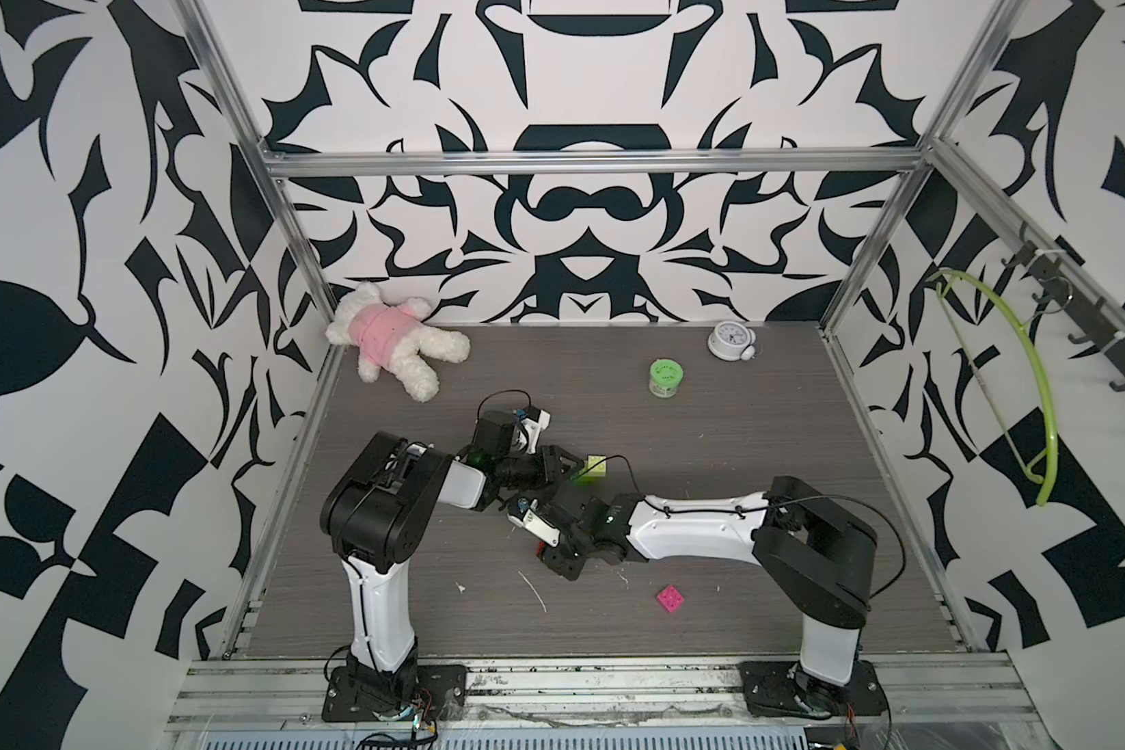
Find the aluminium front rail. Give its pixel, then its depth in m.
(212, 695), 0.765 m
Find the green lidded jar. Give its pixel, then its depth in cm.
(666, 374), 108.0 cm
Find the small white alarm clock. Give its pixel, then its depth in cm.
(733, 340), 115.6 cm
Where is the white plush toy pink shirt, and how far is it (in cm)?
(385, 335), 108.0 cm
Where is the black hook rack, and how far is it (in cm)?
(1045, 266), 69.5 cm
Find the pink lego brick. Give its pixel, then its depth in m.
(670, 599), 0.821 m
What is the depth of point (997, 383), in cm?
80.2
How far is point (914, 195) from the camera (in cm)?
98.4
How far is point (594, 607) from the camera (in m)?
0.834
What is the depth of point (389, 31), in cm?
79.5
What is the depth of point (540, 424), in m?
0.935
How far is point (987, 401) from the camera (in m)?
0.785
